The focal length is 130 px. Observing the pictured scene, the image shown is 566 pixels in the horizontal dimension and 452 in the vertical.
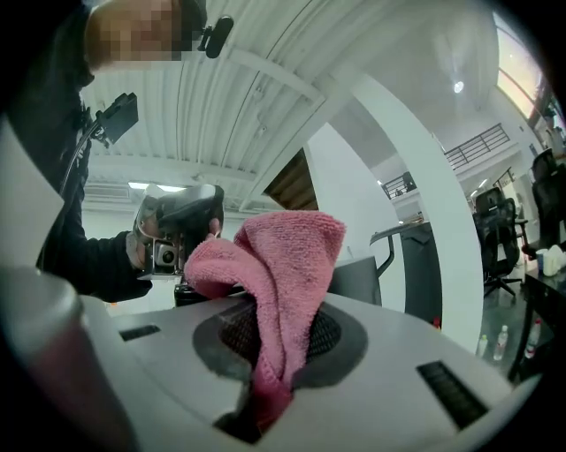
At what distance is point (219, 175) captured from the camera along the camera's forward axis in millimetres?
2071

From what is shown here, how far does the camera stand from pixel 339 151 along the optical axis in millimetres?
2172

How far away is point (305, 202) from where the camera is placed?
9.142 feet

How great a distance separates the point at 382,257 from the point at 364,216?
34.47 inches

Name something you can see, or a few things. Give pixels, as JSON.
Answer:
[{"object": "cloth", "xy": [279, 266]}]

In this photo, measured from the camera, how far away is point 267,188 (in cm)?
277.3

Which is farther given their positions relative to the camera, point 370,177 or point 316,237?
point 370,177

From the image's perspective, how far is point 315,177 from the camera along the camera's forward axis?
1455mm

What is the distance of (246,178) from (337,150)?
172.9cm

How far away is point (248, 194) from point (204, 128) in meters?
1.521

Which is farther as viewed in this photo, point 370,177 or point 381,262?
point 370,177

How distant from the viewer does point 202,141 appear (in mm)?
1410

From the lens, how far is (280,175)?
2422 millimetres

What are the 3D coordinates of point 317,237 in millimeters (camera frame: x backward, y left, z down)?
(-73, -20, 8)

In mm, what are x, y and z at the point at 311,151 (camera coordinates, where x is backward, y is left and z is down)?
(-1550, -380, -911)

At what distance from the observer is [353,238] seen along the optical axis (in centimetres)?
141.4

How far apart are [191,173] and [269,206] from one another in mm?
2007
